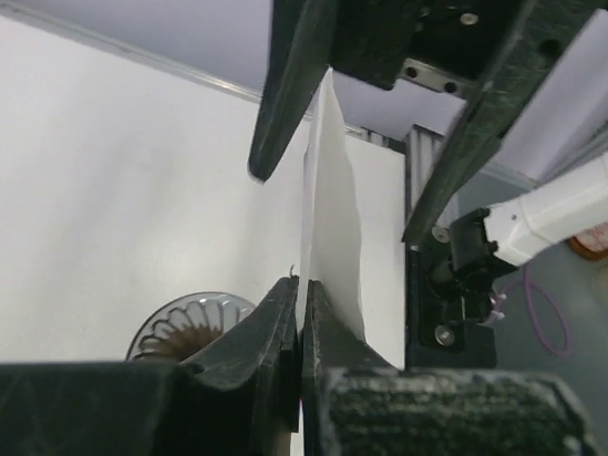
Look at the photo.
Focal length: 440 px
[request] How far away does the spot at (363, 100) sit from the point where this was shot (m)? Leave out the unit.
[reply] 0.753
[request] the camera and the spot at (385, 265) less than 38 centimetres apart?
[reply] No.
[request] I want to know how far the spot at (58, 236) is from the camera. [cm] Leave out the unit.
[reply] 49.4
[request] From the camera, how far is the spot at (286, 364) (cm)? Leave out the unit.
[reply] 7.7
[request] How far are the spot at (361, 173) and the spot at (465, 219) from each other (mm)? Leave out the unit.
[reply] 206
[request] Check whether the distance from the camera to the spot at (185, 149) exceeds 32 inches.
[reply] No.
